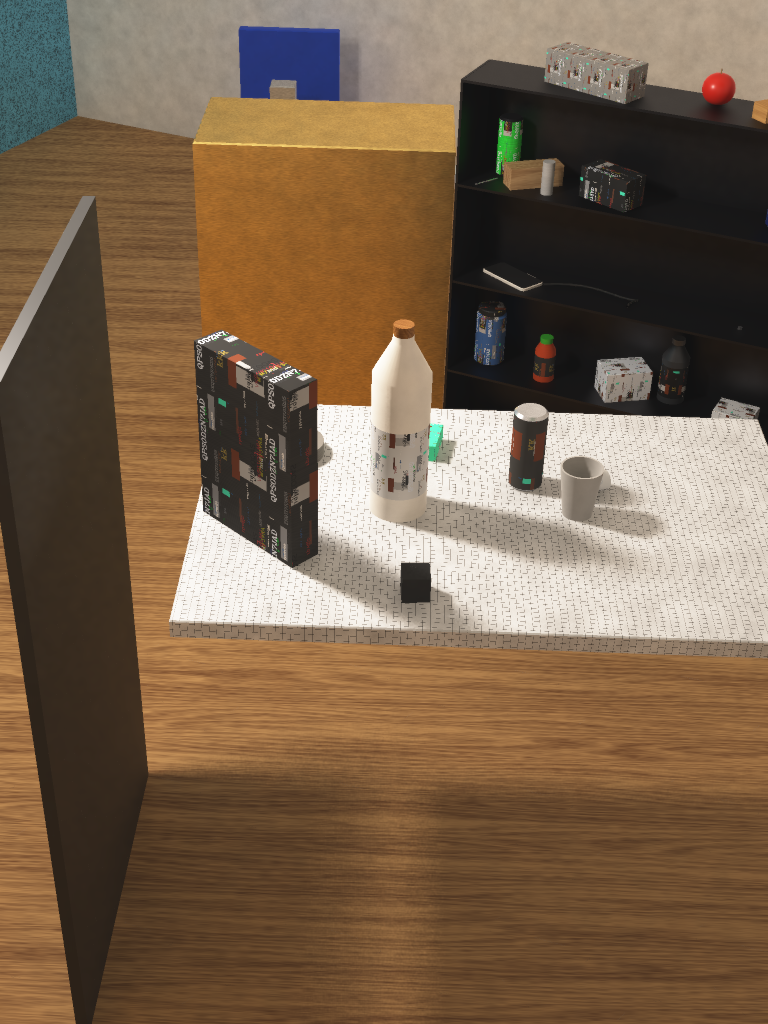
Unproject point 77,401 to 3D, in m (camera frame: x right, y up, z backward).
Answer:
(-0.470, 0.169, -2.207)

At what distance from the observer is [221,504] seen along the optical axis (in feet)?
7.038

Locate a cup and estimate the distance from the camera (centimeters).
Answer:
[580,486], 215.0 centimeters

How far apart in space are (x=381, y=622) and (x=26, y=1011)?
42.65 inches

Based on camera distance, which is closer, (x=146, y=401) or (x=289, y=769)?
(x=289, y=769)

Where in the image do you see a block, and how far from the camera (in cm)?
[415,583], 199.7 cm

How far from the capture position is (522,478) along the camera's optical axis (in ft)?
7.359

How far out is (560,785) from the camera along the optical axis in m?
2.992

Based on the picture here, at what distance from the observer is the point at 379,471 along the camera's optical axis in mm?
2142

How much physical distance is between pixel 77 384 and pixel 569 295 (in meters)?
1.452

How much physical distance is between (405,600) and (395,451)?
234 millimetres

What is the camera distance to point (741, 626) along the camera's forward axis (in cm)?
199.0

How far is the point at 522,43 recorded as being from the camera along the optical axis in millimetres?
5326

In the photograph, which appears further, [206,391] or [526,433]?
[526,433]

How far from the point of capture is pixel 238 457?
2063 millimetres

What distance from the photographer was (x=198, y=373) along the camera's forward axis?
2052mm

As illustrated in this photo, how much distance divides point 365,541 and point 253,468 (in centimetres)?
21.1

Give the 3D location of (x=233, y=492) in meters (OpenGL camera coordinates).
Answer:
(-0.220, 0.029, -2.108)

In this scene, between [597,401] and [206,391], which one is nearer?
[206,391]
